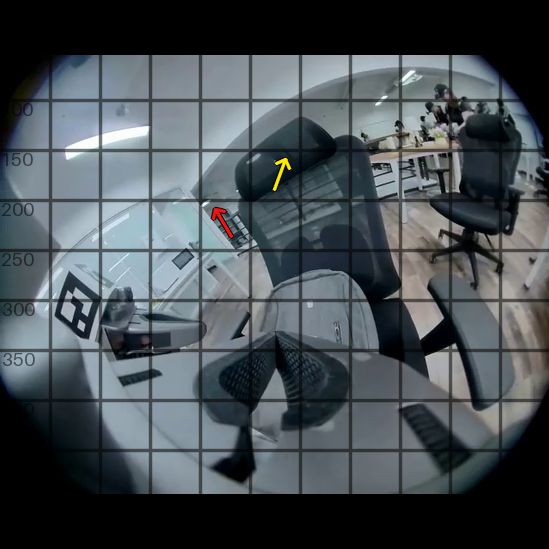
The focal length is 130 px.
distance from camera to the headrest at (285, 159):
1.1 ft.
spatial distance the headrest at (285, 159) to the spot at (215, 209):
20.3 ft.
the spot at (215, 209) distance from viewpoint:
17.4 ft.
